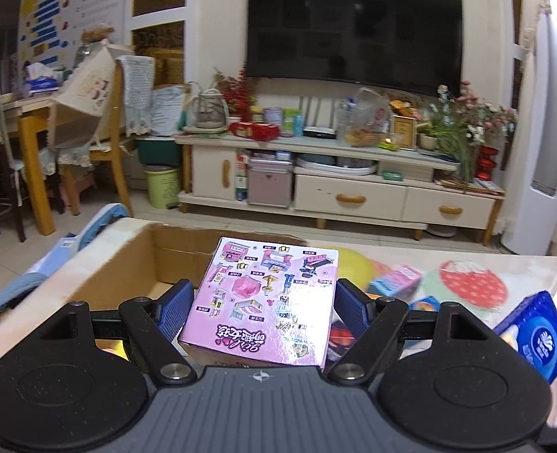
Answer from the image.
[request] Where along the depth axis is point (189, 44), counting from the camera?
[reply] Roughly 1.39 m from the viewpoint.
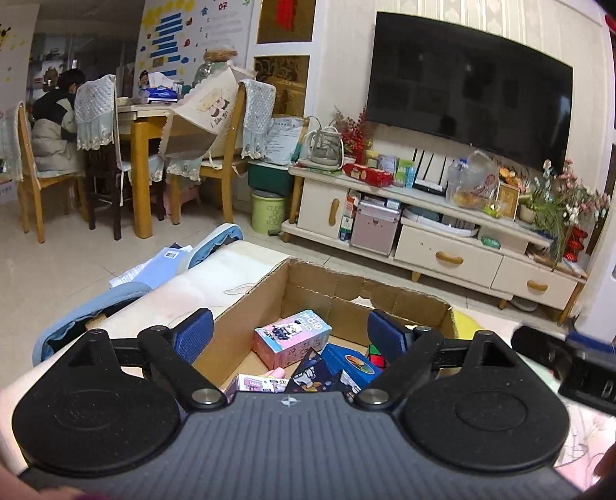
[request] Where along the depth axis is point (320, 227), counting from the camera?
[reply] Roughly 1.48 m from the viewpoint.
